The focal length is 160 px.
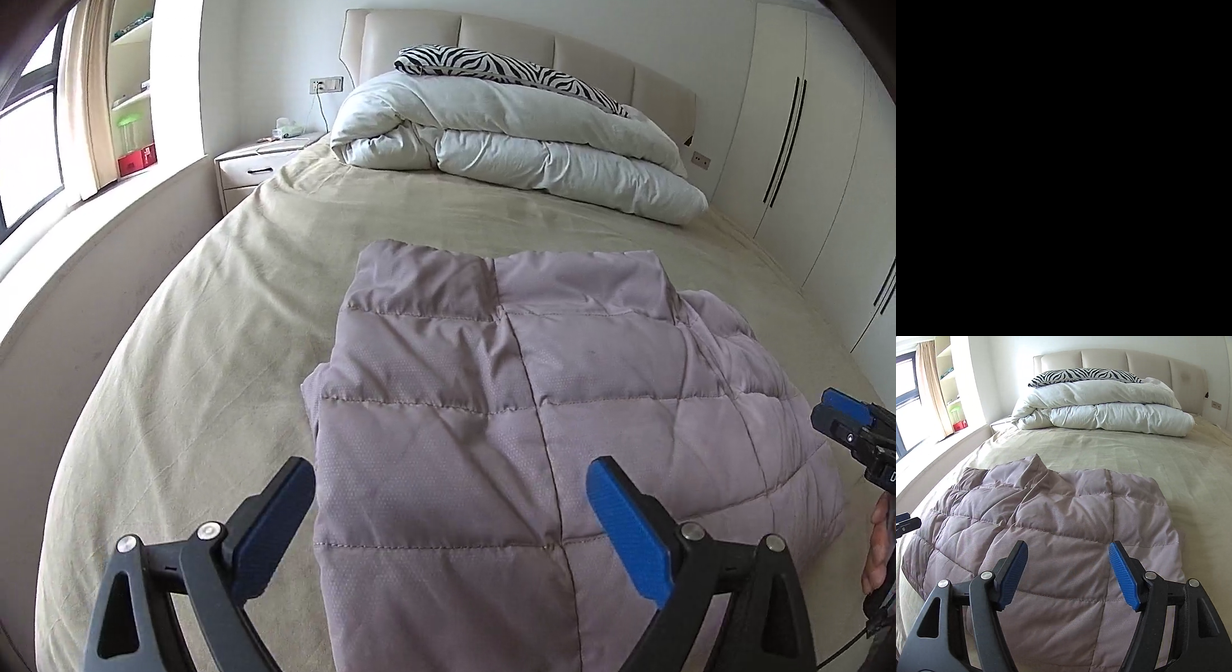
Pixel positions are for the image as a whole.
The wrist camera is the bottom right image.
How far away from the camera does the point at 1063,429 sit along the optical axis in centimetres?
78.1

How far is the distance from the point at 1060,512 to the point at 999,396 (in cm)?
237.6

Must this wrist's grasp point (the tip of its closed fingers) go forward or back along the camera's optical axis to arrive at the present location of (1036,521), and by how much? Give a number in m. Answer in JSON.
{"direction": "forward", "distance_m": 0.080}

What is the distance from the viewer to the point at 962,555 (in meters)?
0.182

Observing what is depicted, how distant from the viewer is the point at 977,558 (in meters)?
0.178

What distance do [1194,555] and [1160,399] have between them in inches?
28.35

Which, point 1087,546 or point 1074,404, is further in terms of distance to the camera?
point 1074,404

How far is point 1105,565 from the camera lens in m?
0.172

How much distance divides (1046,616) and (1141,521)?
0.170 m

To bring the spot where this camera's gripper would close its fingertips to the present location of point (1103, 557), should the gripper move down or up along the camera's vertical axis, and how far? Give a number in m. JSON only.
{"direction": "down", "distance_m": 0.028}

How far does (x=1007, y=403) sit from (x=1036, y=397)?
1511 mm

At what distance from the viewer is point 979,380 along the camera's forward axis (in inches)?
53.80

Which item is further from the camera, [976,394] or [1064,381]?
[976,394]

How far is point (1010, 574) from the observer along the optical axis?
83 millimetres

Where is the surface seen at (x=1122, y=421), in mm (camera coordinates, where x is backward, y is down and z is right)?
(-647, -386, 271)

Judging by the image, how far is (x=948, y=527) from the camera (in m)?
0.223

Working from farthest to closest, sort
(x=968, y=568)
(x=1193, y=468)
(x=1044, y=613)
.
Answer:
(x=1193, y=468) → (x=968, y=568) → (x=1044, y=613)

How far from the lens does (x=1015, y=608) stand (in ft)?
0.450

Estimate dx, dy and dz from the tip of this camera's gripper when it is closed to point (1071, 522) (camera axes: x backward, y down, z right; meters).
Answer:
(-0.077, -0.011, 0.006)

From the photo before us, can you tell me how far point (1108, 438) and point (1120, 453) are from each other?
0.499 feet

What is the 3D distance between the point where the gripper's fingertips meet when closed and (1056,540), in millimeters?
64

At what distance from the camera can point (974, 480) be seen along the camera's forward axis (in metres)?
0.317

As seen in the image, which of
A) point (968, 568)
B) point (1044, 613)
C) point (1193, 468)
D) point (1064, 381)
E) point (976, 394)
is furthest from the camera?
point (976, 394)

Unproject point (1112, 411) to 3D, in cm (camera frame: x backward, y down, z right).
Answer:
(-63.9, -43.5, 22.7)

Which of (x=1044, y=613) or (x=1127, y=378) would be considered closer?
(x=1044, y=613)

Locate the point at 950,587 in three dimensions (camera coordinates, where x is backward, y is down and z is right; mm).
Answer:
(-62, 46, -63)

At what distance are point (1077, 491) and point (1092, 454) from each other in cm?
30.9
